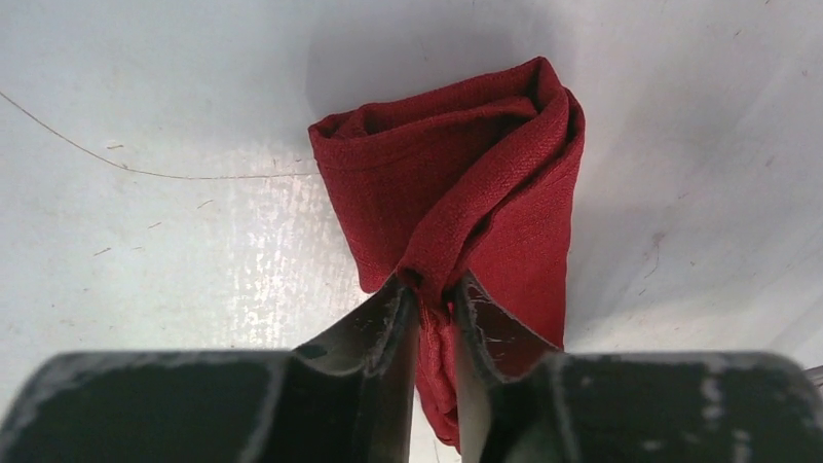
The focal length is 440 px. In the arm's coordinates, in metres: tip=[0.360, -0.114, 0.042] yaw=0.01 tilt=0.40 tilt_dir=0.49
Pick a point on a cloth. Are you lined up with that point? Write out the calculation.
Cloth: at (449, 164)
Going straight down, the gripper lands at: (405, 215)
Error right in the picture ≈ 0.007 m
Error up in the picture ≈ 0.038 m
Picture right, in the arm's axes = (cos(yaw), sin(yaw)) = (cos(0.01), sin(0.01)) = (1.000, 0.010)
Picture up, in the arm's axes = (-sin(yaw), cos(yaw)) = (-0.010, 1.000)
Move = error right × picture right + error up × picture up = 0.007 × (1.000, 0.010) + 0.038 × (-0.010, 1.000) = (0.007, 0.038) m
Target = tip + move = (0.360, -0.114) + (0.007, 0.038) = (0.367, -0.076) m
Length of the move = √(0.007² + 0.038²) = 0.039 m
Lined up (within 0.02 m)? 0.039 ≥ 0.02, so no
